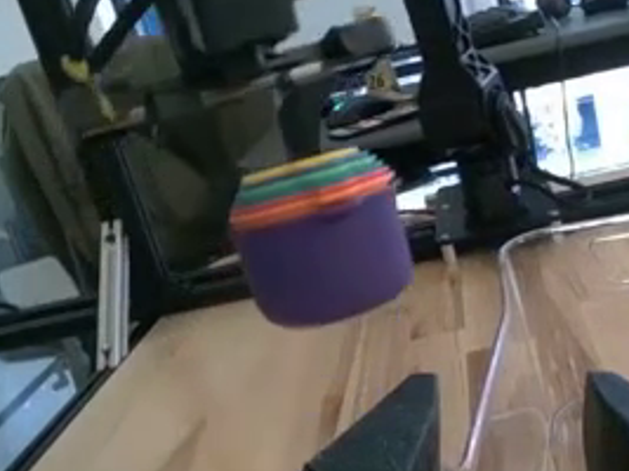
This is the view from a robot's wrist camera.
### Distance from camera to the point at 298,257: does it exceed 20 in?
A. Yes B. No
B.

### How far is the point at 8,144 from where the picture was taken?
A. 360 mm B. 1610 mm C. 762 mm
B.

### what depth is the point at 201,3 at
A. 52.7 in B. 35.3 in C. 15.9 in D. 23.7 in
C.

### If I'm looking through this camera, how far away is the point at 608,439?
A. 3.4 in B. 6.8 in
A.

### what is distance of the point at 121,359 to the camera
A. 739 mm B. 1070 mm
A.

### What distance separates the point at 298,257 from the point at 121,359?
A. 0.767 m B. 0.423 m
B.

